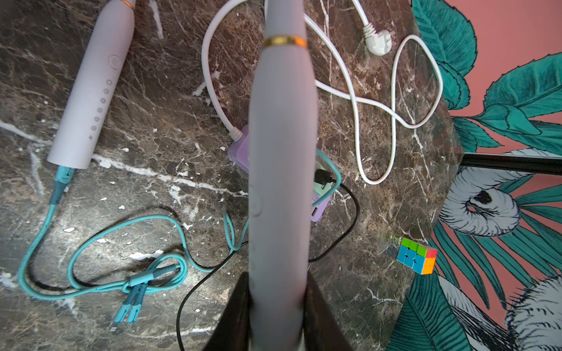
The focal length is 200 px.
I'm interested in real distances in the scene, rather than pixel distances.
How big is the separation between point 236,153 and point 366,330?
1.641ft

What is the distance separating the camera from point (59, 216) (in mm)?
171

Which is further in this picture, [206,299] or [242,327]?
[206,299]

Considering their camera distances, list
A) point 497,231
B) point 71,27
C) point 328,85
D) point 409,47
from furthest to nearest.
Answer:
point 497,231 → point 409,47 → point 328,85 → point 71,27

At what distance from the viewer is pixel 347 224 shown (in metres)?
0.37

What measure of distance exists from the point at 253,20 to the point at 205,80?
95 mm

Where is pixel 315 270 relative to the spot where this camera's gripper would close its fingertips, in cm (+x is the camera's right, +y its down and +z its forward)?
(7.0, 11.2, 24.7)

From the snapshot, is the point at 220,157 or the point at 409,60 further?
the point at 409,60

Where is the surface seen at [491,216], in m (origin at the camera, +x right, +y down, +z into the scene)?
(0.616, 0.122, 0.560)

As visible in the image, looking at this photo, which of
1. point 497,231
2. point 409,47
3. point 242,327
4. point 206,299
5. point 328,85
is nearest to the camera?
point 242,327

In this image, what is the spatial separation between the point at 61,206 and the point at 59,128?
0.07 metres

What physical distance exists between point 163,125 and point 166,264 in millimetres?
143

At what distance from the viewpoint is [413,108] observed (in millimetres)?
435

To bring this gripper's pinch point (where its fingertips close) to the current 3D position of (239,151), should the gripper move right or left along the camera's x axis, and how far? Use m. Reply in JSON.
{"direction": "left", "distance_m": 0.040}

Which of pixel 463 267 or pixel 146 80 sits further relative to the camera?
pixel 463 267

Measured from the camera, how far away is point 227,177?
0.24 meters

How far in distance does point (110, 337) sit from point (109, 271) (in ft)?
0.22

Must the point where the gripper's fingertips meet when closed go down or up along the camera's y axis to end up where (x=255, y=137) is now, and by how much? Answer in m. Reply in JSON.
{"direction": "up", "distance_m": 0.060}

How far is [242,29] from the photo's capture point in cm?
22.9

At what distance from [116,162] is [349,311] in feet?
1.54

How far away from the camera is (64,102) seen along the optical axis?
16.4cm

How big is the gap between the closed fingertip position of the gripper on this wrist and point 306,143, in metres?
0.07

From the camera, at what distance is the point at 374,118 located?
37.2 cm

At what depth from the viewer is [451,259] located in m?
0.57

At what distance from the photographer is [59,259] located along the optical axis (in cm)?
17.5

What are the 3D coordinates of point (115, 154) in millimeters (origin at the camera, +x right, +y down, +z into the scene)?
(-152, -14, 186)

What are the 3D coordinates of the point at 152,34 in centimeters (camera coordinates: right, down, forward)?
(-11.8, -12.2, 18.8)
